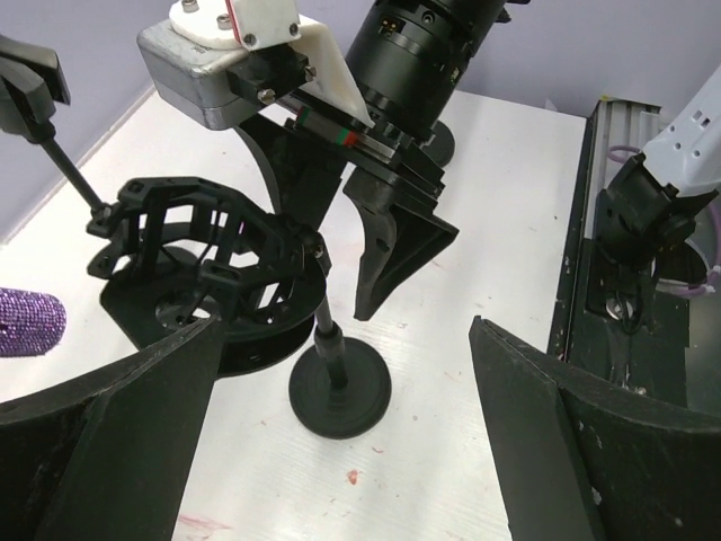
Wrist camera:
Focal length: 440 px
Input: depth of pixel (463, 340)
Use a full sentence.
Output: Looking through the camera, pixel (463, 340) is about 50.7 centimetres away.
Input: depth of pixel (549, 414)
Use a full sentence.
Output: Looking through the camera, pixel (549, 414) is about 8.7 centimetres away.
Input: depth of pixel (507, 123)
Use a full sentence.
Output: Looking through the camera, pixel (507, 123) is about 69.7 centimetres away.
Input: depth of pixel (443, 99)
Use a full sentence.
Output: Looking through the camera, pixel (443, 99) is about 21.7 centimetres away.
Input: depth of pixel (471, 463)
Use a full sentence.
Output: Looking through the camera, pixel (471, 463) is about 43.7 centimetres away.
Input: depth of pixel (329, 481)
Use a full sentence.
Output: Looking through the camera, pixel (329, 481) is about 43.2 centimetres away.
